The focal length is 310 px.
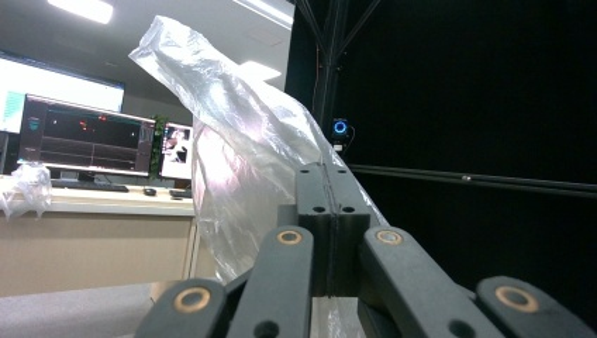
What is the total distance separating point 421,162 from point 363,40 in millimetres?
681

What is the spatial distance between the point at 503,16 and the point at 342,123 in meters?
0.73

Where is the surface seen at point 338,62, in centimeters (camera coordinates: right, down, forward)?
(21.1, -55.8, 158.9)

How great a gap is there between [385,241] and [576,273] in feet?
3.71

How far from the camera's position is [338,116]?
5.178 ft

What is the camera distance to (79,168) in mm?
1657

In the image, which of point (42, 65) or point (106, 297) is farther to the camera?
point (42, 65)

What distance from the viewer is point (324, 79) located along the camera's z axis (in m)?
1.59

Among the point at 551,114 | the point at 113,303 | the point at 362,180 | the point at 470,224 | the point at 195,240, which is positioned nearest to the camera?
the point at 551,114

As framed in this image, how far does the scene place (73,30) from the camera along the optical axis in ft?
12.39

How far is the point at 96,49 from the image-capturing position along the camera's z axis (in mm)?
4103

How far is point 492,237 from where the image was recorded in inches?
39.92

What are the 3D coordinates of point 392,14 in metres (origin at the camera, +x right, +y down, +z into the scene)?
(0.422, -0.696, 1.364)

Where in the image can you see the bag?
(233,141)

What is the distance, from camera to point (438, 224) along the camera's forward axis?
1.15 m

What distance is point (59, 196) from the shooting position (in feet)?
4.33

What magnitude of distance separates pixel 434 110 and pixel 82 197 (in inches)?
61.67

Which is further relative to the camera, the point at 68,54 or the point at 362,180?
the point at 68,54
